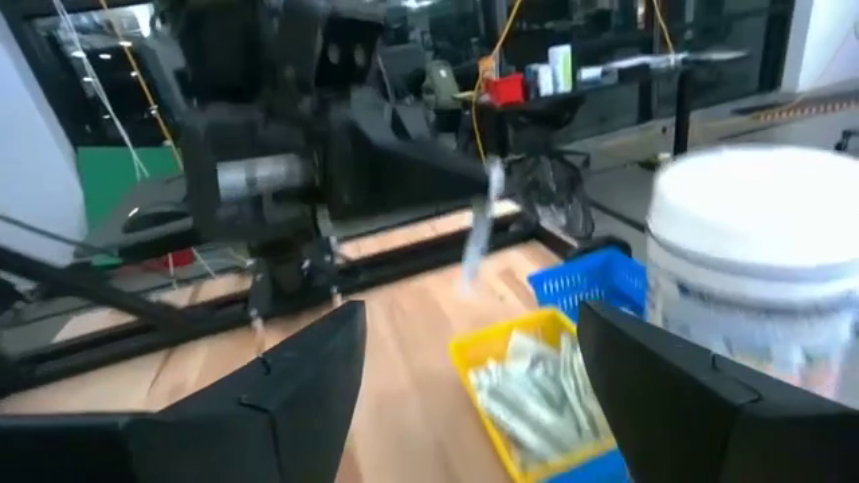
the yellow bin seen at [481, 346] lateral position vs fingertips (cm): right: 3
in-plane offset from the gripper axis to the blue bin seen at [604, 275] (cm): right: 18, down: 16
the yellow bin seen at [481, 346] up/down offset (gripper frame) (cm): down: 18
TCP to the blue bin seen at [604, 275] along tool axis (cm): 36
